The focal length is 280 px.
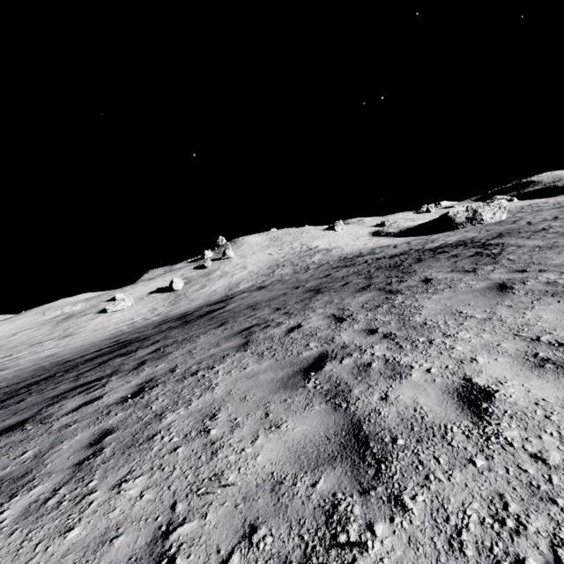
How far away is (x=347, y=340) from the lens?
467 cm

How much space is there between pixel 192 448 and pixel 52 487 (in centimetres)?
135

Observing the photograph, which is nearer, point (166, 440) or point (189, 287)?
point (166, 440)

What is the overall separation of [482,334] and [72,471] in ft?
16.4

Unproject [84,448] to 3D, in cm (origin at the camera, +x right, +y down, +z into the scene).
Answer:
(-230, 193, 328)

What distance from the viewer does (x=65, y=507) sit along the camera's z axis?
7.80ft

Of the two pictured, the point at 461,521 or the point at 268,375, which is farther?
the point at 268,375

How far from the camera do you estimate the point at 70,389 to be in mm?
6414

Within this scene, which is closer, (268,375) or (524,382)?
(524,382)

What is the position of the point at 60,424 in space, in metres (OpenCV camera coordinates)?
(-3.38, 2.17, 4.30)

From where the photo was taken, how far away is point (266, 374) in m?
4.12

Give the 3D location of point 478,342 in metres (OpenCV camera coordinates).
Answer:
(2.46, 0.76, 3.54)

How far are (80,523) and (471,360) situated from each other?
3.91m

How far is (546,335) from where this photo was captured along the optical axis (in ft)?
11.0

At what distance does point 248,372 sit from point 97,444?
2.02m

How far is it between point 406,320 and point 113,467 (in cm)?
456

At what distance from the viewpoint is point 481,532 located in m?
1.47

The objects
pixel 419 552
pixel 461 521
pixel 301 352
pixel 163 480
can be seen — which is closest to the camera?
pixel 419 552

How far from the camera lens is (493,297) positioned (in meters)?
4.97

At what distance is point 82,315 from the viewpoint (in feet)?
139

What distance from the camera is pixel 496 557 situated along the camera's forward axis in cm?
135

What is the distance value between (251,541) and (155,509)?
88 cm

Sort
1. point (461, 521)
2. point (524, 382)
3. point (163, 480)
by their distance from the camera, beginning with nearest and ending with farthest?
point (461, 521)
point (163, 480)
point (524, 382)
